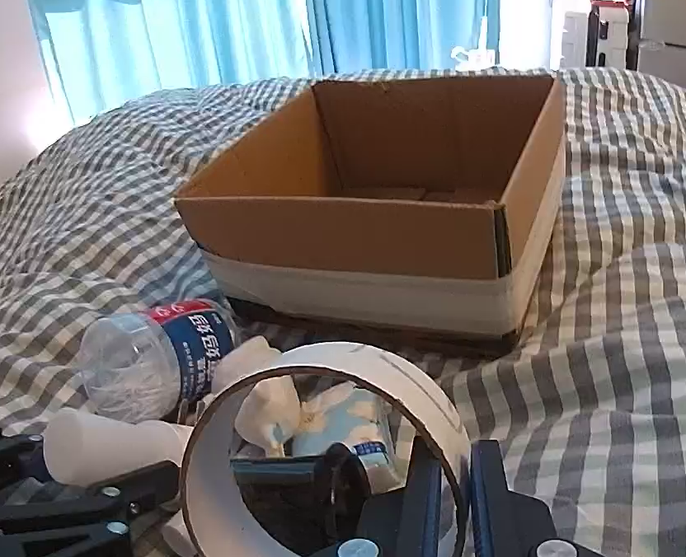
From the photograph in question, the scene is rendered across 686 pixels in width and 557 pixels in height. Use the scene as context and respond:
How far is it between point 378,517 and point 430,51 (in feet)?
8.251

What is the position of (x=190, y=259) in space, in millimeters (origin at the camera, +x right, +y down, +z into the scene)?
(-133, -18, 431)

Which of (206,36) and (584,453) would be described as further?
(206,36)

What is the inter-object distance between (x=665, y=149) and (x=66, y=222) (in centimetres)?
61.0

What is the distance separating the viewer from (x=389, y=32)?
2274 mm

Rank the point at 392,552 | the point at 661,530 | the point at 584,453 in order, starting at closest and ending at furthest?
the point at 392,552, the point at 661,530, the point at 584,453

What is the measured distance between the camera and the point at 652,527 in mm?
121

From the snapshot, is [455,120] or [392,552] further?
[455,120]

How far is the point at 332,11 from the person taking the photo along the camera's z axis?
7.362ft

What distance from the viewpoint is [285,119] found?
1.358ft

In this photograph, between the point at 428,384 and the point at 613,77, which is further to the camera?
the point at 613,77

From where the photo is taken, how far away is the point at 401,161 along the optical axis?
445 mm

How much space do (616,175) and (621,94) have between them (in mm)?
220

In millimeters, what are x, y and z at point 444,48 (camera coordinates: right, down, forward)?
(443, -1129, 2263)

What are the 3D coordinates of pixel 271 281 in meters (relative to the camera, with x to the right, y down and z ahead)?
(-0.046, 0.001, 0.325)

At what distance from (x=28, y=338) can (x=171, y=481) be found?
16.4cm

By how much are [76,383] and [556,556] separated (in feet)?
0.956

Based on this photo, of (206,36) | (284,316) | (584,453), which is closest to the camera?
(584,453)

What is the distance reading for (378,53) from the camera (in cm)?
235.3

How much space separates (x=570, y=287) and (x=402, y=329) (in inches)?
4.79

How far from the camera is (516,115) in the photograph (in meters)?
0.367

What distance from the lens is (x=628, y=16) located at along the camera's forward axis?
1506 mm

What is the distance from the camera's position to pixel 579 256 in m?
0.336
